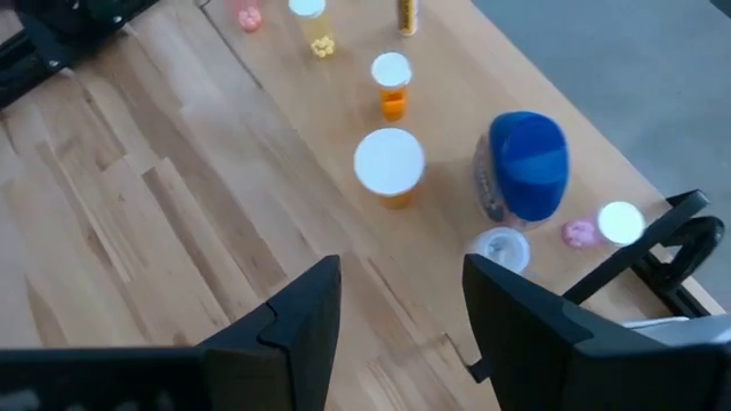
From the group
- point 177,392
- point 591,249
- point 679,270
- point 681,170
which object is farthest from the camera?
point 681,170

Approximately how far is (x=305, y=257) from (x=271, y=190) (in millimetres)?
97

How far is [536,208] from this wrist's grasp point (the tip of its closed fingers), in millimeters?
137

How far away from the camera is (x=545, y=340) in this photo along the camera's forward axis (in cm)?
6.5

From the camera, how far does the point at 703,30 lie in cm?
134.8

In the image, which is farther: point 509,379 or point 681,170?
point 681,170

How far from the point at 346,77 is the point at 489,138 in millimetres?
155

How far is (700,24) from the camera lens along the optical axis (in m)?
1.353

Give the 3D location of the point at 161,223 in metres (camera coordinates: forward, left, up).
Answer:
(0.472, 0.272, -0.022)

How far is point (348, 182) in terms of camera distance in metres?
0.308

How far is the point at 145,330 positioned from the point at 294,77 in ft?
1.171

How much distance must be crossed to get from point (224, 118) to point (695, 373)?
529mm

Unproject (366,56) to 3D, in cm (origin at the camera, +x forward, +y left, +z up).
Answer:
(33.0, 0.6, 13.4)

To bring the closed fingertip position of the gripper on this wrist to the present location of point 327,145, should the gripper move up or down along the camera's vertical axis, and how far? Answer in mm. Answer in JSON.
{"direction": "up", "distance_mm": 70}

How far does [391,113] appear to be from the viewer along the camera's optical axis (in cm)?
30.7

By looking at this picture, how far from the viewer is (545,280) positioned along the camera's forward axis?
278 millimetres

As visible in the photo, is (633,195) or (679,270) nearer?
(633,195)

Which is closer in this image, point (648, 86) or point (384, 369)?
point (384, 369)

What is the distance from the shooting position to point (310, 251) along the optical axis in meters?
0.450

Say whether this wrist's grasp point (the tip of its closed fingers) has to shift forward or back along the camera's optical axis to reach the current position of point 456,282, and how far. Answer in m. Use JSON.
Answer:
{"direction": "forward", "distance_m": 0.175}

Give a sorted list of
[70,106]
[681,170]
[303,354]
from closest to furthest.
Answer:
[303,354] < [70,106] < [681,170]

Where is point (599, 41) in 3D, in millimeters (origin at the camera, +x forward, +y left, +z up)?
(1367, -844, 615)

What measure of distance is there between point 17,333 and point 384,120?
530 mm

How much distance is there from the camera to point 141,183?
1.592ft

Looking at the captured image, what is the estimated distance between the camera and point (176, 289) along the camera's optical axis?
45.4 cm

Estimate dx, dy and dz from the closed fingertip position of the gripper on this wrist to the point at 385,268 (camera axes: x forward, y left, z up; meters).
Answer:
(0.331, -0.004, -0.056)

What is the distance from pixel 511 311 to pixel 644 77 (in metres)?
1.651
